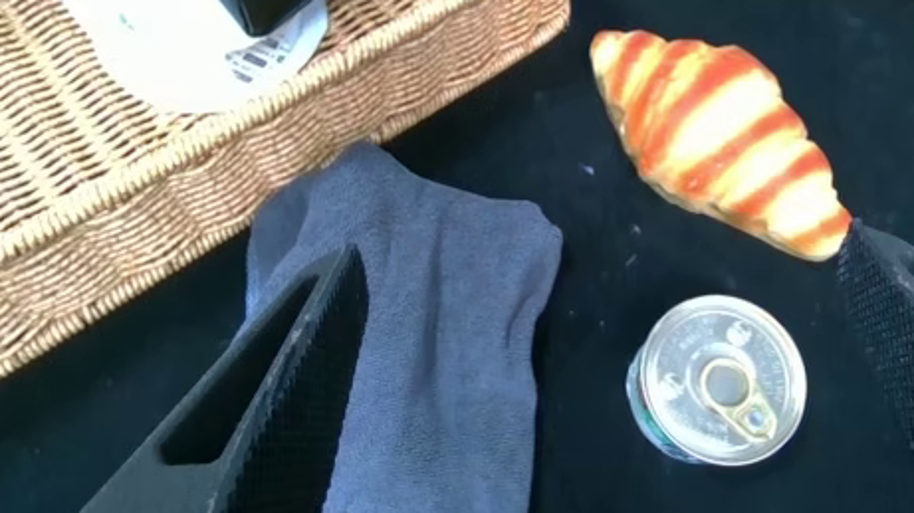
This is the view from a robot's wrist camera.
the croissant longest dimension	11.9 cm
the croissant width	7.7 cm
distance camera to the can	24.9 cm
